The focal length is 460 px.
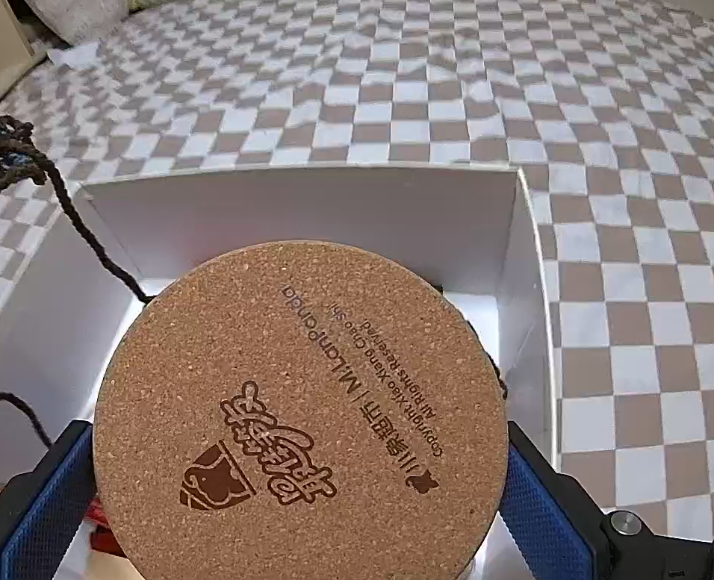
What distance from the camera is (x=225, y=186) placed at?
0.927 ft

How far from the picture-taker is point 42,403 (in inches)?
10.32

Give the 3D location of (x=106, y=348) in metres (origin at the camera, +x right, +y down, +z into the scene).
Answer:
(-0.204, 0.048, 0.335)

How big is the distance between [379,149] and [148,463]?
1.293ft

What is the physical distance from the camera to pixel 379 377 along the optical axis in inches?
3.88

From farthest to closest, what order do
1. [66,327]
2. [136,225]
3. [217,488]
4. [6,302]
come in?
[136,225] → [66,327] → [6,302] → [217,488]

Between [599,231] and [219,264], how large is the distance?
34.9 cm

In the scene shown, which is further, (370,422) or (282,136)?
(282,136)

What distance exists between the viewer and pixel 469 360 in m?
0.101

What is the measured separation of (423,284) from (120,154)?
519mm

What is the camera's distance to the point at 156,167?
473 millimetres

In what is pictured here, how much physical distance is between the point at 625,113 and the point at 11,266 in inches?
28.44

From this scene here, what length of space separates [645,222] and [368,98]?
321 millimetres

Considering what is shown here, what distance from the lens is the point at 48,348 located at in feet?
0.886

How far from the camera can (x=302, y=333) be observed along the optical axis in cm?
10.0

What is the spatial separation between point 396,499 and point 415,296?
45 millimetres

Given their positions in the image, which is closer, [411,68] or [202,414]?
[202,414]

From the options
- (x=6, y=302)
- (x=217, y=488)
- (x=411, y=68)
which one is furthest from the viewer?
(x=411, y=68)

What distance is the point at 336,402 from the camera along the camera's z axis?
0.316 feet

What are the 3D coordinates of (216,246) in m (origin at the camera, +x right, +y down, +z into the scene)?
(-0.104, -0.033, 0.331)

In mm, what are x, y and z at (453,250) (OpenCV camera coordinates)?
(64, -26, 298)

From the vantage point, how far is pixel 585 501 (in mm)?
78

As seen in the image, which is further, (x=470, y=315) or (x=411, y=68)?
(x=411, y=68)
